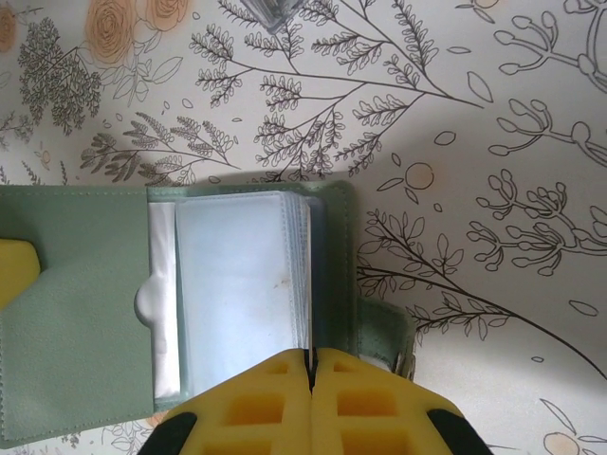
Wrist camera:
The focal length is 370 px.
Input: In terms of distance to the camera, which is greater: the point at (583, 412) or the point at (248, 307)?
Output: point at (248, 307)
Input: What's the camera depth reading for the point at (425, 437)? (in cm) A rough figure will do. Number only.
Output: 6
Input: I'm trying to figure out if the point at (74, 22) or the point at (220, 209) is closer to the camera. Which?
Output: point at (220, 209)
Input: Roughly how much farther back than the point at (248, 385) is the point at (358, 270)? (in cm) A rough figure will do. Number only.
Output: 6
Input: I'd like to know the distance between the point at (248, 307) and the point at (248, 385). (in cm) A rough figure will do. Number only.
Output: 7
